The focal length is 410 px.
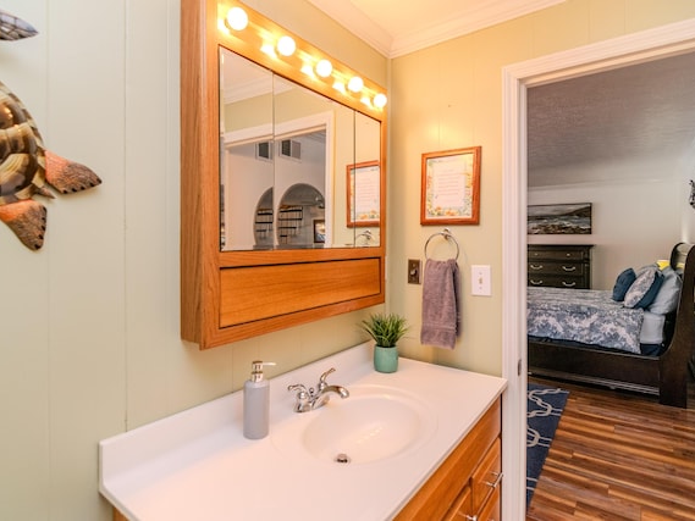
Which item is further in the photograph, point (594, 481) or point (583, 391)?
point (583, 391)

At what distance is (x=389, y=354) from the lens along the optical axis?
1.64 meters

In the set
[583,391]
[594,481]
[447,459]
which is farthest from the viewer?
[583,391]

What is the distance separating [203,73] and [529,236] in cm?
633

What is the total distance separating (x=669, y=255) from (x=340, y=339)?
584cm

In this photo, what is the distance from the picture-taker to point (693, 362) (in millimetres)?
3869

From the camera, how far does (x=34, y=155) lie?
0.74 m

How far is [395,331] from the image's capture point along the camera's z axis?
5.48 feet

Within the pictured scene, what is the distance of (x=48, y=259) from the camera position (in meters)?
0.77

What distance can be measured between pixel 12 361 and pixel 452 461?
1.06 meters

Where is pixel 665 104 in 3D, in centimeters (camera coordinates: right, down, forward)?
(233, -115, 309)

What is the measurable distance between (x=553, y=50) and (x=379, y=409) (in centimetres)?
142

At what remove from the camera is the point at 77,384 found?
821 mm

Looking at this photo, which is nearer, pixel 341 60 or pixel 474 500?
pixel 474 500

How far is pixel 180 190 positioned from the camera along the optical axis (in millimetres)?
1003

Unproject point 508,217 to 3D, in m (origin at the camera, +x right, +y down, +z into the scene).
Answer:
(0.61, -0.16, 1.57)

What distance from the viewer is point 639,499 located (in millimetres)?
2168

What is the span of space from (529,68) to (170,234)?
1389 millimetres

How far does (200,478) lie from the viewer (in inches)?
35.2

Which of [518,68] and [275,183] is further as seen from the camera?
[518,68]

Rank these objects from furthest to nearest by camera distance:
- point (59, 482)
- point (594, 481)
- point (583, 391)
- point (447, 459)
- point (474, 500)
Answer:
1. point (583, 391)
2. point (594, 481)
3. point (474, 500)
4. point (447, 459)
5. point (59, 482)

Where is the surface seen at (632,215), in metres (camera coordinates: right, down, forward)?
(3.94, -0.63, 5.80)

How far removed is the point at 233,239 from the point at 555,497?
7.24ft
